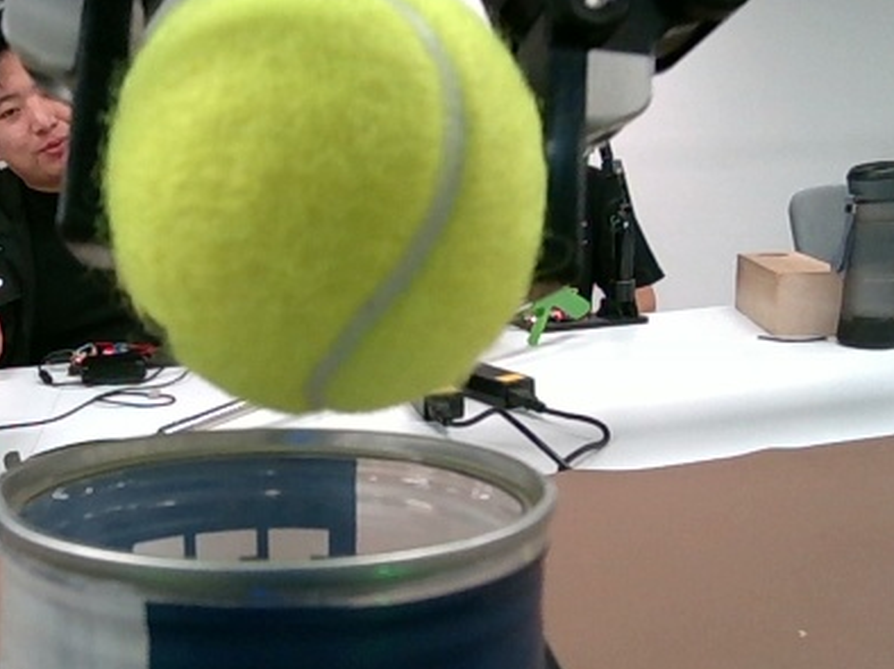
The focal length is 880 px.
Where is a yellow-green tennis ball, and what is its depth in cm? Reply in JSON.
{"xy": [325, 155], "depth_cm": 10.0}
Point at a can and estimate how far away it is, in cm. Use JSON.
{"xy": [271, 665], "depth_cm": 8.6}
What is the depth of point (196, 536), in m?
0.146
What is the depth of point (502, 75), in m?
0.110
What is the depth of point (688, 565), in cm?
56.8
